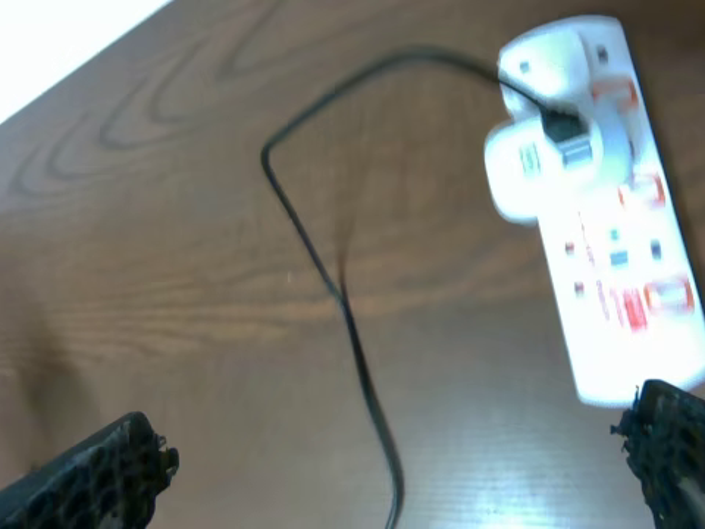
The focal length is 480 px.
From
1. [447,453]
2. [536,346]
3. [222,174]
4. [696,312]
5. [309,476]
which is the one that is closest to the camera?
[696,312]

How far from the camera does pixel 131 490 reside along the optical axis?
8.9cm

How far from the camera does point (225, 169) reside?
1.432 feet

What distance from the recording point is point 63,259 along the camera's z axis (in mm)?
571

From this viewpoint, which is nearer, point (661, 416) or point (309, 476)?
point (661, 416)

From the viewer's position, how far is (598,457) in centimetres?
26.4

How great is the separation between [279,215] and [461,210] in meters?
0.158

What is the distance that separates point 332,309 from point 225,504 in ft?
0.667

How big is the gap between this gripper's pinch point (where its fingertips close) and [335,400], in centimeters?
27.5

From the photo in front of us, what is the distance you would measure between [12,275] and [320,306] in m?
0.492

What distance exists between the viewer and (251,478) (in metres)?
0.402

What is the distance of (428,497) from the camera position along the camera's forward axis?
318 mm

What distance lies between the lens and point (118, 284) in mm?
512

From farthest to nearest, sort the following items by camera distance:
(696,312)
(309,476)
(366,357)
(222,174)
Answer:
(222,174)
(309,476)
(366,357)
(696,312)

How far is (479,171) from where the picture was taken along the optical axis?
310 millimetres

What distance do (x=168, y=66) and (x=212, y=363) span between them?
0.984 ft

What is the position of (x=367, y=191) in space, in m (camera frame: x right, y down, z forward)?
(0.012, -0.054, 0.355)

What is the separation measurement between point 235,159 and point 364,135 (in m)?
0.134

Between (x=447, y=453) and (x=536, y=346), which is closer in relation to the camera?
(x=536, y=346)

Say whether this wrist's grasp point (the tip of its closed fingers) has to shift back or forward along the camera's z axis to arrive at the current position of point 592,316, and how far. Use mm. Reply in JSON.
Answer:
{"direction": "forward", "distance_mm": 151}

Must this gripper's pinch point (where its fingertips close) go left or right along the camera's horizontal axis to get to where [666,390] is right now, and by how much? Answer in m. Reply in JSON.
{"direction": "right", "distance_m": 0.052}

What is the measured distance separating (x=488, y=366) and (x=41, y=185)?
1.919 ft

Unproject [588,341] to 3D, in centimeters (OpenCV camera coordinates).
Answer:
(12.7, 4.1, 24.8)

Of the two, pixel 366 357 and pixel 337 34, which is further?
pixel 337 34

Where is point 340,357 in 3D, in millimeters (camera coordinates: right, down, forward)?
(-9, 70, 360)

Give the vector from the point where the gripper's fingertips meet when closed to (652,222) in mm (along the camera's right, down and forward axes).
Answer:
(150, -56, 141)

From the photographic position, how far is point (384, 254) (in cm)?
34.5
